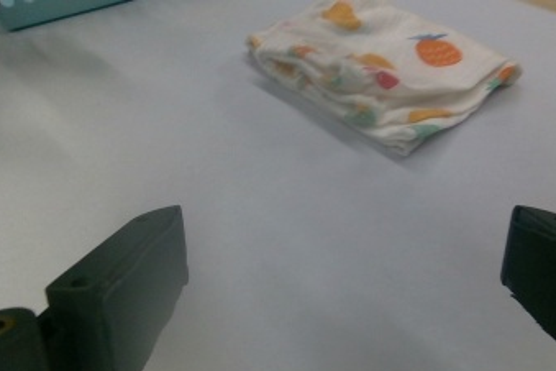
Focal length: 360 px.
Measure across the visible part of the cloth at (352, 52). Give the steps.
Physical size ≈ 13.9 cm
Opposite edges: (289, 18), (469, 115)
Size in the image = √((469 − 289)² + (115 − 18)²) = 204 px
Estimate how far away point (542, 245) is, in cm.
7.9
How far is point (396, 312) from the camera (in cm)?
14.0
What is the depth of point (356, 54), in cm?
23.8
